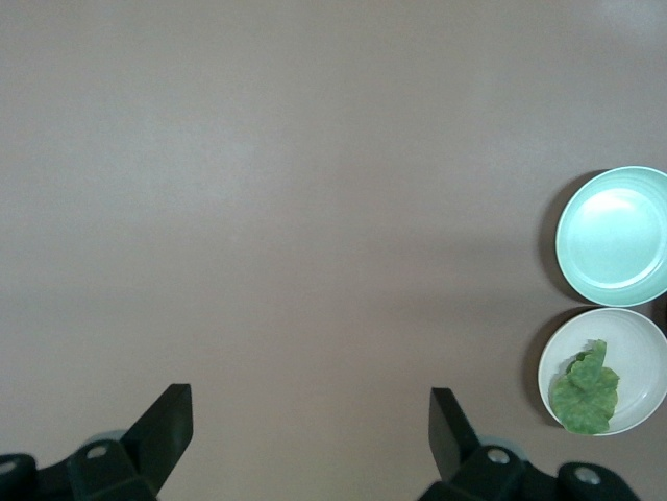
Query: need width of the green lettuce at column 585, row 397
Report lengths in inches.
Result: Maybe 3.5 inches.
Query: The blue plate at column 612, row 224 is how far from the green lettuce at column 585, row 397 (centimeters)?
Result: Around 25.7 centimeters.
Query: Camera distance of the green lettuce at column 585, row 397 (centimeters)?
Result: Roughly 59.6 centimeters from the viewpoint.
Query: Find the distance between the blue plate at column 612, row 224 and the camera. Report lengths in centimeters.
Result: That's 57.5 centimeters.
